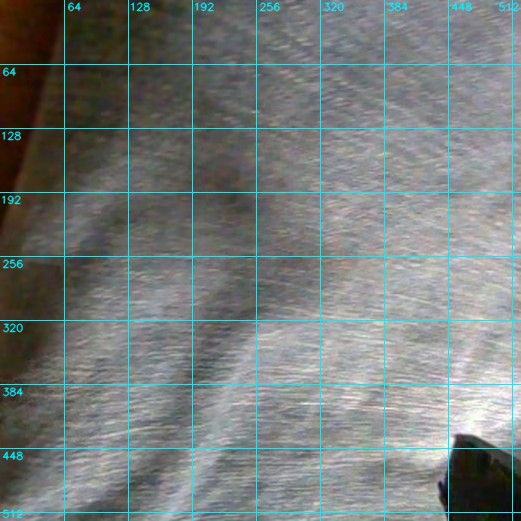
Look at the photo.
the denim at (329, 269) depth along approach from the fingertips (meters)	0.03
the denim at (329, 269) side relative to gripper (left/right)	right
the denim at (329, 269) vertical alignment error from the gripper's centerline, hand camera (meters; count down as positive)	-0.03
